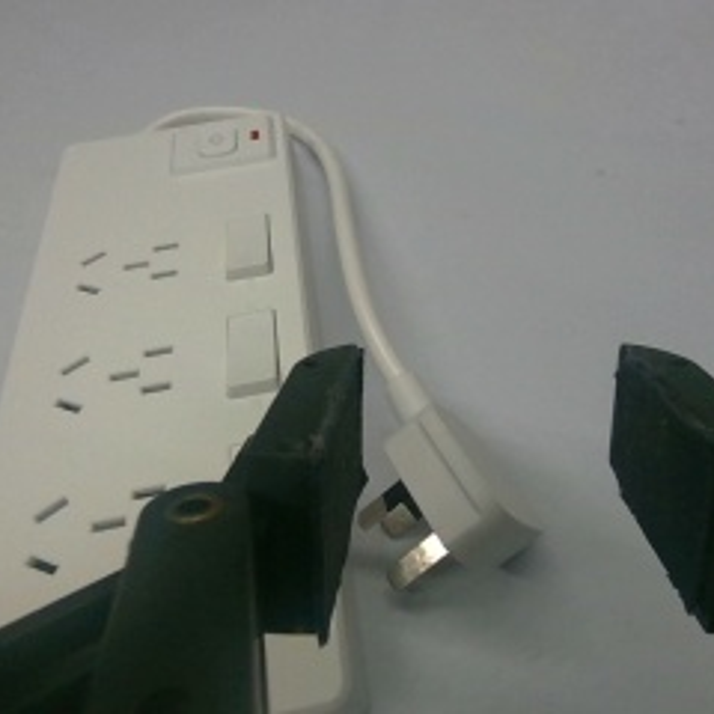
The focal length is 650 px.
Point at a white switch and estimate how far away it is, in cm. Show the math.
Position in the image: (248, 328)
Edge pixels: (227, 354), (275, 354)
Size in pixels = 275 - 227 = 48 px
True size ≈ 1.3 cm
Depth = focal length * true size / size in pixels = 650 * 1.3 / 48 = 17.6 cm
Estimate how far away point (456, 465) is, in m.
0.14
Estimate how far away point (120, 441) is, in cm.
16.5
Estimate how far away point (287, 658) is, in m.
0.13
